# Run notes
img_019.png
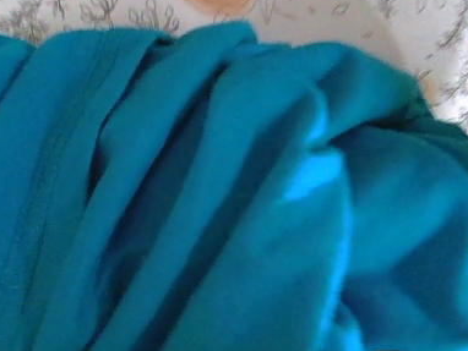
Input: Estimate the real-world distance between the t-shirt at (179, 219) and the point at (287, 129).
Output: 3.5 cm
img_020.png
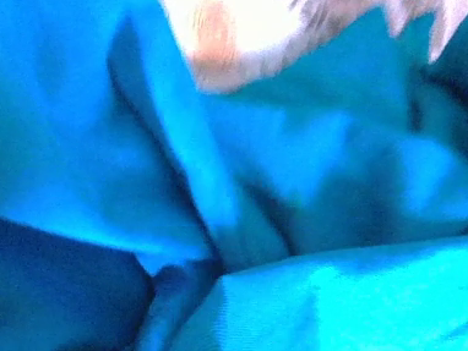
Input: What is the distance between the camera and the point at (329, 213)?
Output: 15.6 cm
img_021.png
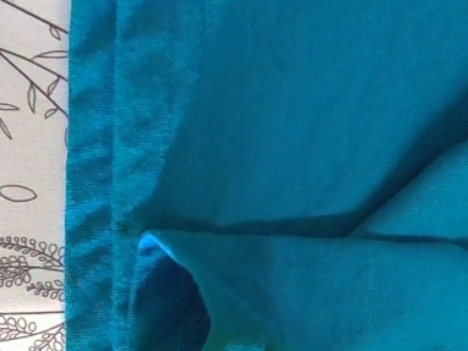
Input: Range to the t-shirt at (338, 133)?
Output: 11.7 cm
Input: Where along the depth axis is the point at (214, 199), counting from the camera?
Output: 11.1 cm
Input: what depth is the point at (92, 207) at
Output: 10.5 cm
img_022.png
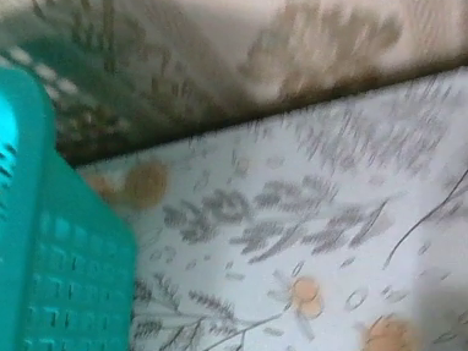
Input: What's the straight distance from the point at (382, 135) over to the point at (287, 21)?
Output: 6.4 cm
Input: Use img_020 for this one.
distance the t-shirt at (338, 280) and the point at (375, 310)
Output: 1.9 cm
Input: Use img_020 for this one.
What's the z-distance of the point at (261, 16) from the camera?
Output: 18.9 cm
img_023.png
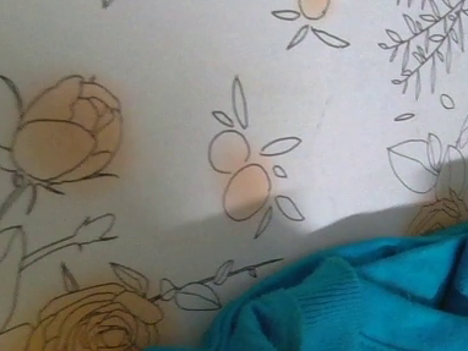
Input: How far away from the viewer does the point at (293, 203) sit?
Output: 10.8 cm
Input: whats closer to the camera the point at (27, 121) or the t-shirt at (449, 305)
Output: the point at (27, 121)
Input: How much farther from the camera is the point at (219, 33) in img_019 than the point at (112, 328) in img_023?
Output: 5.8 cm
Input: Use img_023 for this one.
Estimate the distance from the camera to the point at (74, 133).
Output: 7.7 cm
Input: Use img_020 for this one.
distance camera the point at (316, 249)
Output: 14.9 cm
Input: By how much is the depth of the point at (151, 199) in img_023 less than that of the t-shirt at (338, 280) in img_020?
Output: 3.9 cm
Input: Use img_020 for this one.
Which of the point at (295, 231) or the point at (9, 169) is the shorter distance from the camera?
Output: the point at (9, 169)
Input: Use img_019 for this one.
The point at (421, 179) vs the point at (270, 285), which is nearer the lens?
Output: the point at (270, 285)
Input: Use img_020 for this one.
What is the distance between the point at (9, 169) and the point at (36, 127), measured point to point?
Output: 1.0 cm
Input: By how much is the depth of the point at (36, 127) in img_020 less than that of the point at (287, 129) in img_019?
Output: 2.3 cm
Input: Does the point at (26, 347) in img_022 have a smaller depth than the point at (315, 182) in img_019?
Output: no
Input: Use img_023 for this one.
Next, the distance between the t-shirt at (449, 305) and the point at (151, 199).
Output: 9.1 cm
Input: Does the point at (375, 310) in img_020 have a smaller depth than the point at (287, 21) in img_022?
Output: yes
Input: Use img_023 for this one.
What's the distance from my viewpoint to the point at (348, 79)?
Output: 11.2 cm
